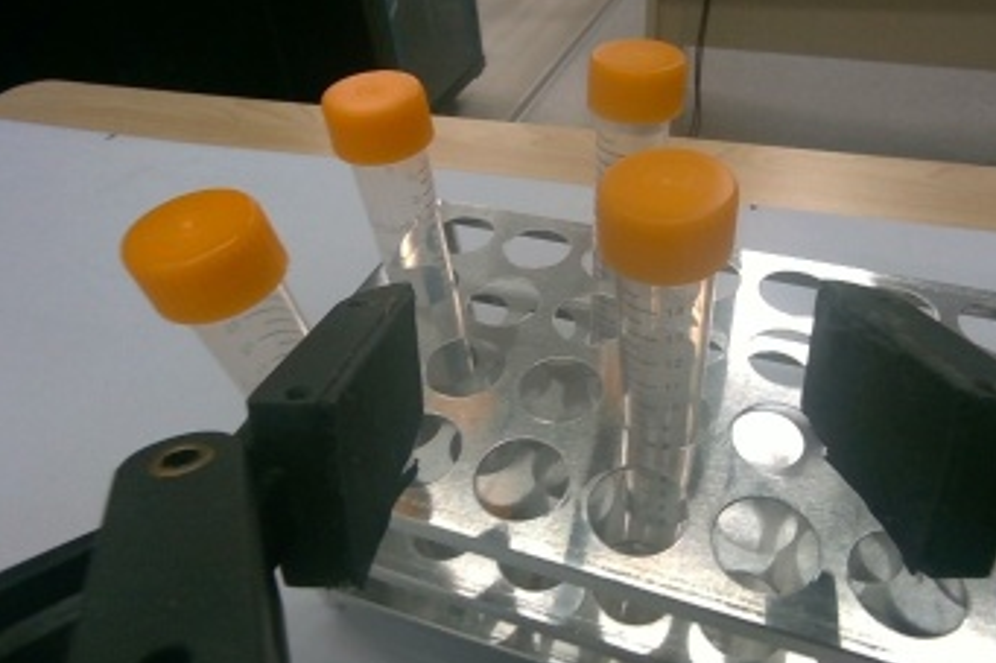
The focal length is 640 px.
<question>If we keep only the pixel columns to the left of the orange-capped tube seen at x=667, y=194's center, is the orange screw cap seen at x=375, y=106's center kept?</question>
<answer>yes</answer>
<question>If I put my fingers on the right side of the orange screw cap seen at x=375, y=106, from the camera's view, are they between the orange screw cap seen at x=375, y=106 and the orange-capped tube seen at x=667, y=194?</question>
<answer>yes</answer>
